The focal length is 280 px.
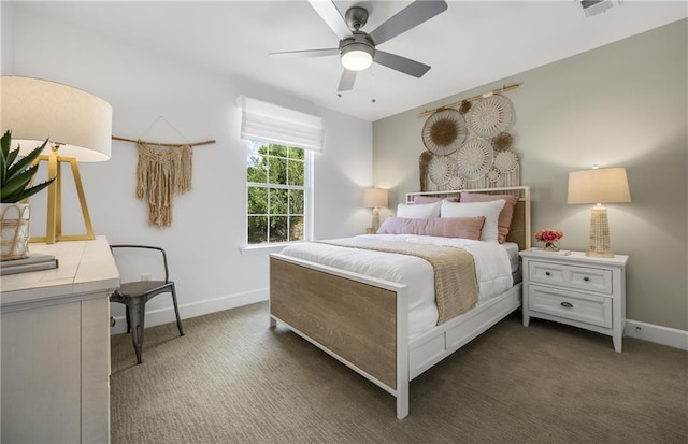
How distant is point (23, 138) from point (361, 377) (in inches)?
79.0

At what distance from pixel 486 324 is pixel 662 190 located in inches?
71.9

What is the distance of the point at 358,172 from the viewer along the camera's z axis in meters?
4.47

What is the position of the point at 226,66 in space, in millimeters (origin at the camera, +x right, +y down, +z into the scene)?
(-1210, -1602, 2877)

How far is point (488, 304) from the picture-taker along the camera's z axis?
2180 millimetres

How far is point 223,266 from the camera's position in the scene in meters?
3.09

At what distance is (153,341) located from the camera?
233cm

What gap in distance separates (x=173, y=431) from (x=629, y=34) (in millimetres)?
4333

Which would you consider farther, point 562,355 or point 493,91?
point 493,91

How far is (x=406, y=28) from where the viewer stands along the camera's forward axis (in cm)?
182

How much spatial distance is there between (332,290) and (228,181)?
6.48ft

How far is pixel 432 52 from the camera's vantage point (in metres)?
2.63

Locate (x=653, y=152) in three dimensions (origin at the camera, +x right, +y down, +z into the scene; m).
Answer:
(2.57, -0.58, 2.33)

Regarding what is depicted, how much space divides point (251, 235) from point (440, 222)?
7.19 ft

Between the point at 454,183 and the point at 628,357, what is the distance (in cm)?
225

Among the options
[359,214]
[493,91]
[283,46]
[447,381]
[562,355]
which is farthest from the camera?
[359,214]

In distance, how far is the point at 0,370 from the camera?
22.5 inches

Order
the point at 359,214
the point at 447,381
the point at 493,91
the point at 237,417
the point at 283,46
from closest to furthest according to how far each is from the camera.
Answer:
the point at 237,417 → the point at 447,381 → the point at 283,46 → the point at 493,91 → the point at 359,214

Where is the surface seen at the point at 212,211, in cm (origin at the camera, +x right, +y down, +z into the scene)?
(-142, -12, 301)

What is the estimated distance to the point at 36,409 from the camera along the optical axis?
0.61m

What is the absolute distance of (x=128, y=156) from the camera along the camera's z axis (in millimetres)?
2525

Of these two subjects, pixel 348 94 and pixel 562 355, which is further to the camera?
pixel 348 94

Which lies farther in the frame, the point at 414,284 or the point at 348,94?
the point at 348,94
